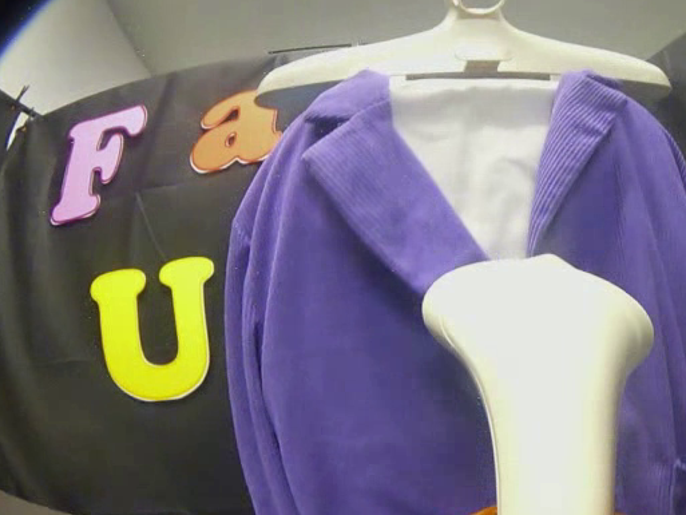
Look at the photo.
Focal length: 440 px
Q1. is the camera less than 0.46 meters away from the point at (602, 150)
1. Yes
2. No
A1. 1

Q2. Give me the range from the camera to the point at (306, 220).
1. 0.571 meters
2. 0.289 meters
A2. 2

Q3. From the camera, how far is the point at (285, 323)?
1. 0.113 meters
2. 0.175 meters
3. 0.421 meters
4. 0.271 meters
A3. 4

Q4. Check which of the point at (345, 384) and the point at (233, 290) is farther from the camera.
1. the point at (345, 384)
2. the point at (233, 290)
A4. 2

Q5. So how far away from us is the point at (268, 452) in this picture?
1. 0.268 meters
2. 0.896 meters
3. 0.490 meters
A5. 1

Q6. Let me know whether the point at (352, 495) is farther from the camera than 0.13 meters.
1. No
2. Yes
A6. 2

